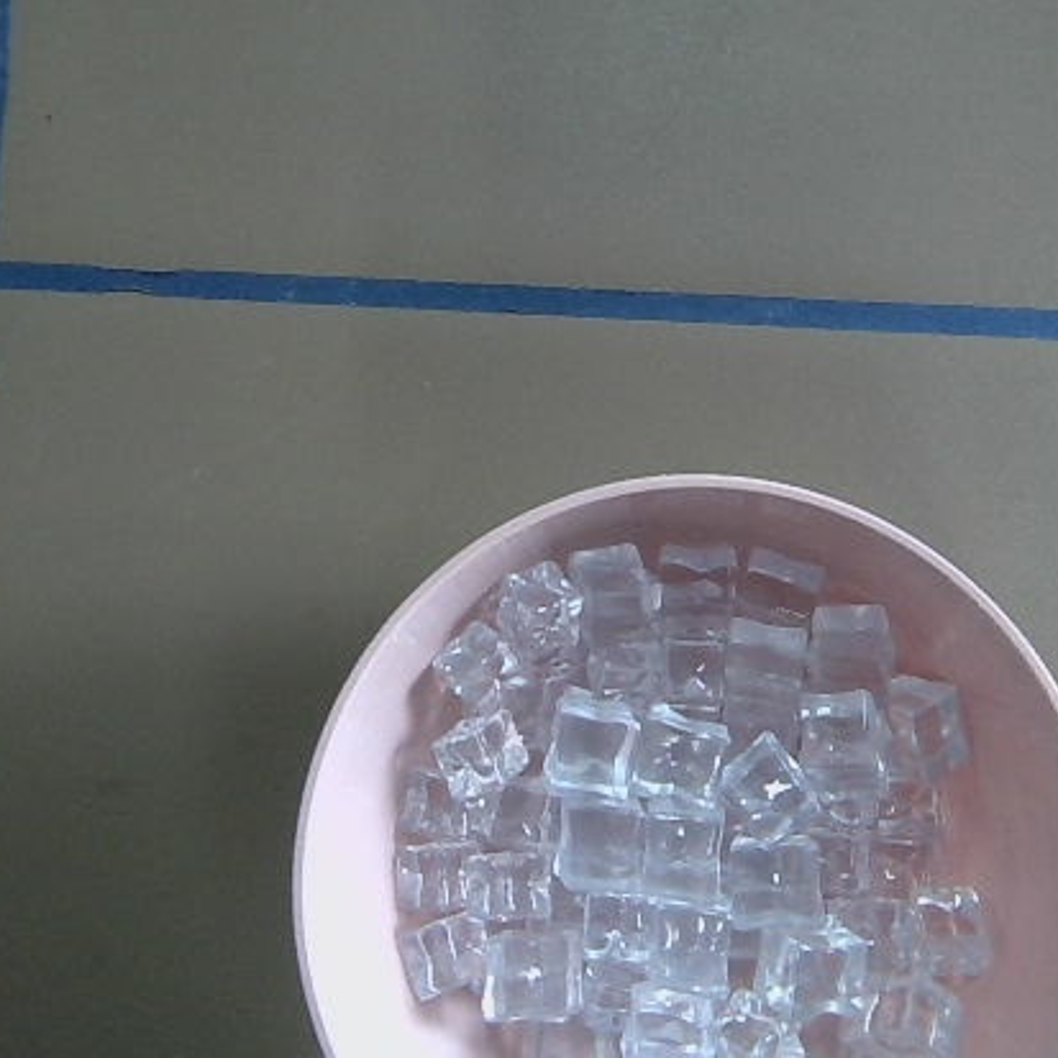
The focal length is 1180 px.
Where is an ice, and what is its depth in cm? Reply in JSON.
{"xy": [536, 967], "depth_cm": 33.6}
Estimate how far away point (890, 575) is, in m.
0.322
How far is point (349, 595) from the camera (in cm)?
40.2
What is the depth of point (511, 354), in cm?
40.7
